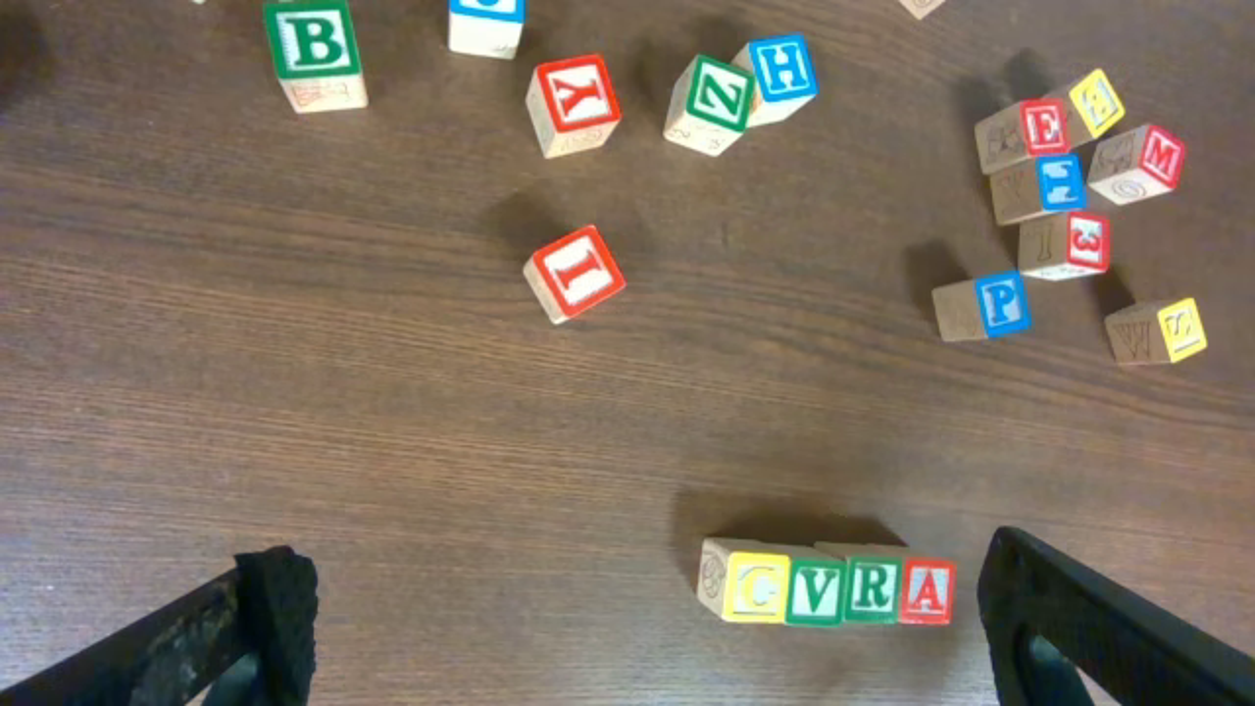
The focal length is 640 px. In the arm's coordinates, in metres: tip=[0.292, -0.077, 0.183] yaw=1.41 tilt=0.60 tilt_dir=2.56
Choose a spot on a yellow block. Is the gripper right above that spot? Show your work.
Yellow block: at (1179, 316)
Where the gripper would land: (504, 466)
Gap right in the image ≈ 0.377 m
Gap up in the image ≈ 0.083 m
Image right, in the arm's axes = (cos(yaw), sin(yaw)) = (cos(1.41), sin(1.41)) = (0.160, 0.987)
Image up, in the arm's axes = (-sin(yaw), cos(yaw)) = (-0.987, 0.160)
Move = gap right · image right + gap up · image up = 0.377 · (0.160, 0.987) + 0.083 · (-0.987, 0.160) = (-0.022, 0.385) m
Target = tip + move = (0.292, -0.077) + (-0.022, 0.385) = (0.270, 0.308) m
Distance to move = √((-0.022)² + 0.385²) = 0.386 m
Lined up (within 0.02 m)? 0.386 ≥ 0.02, so no
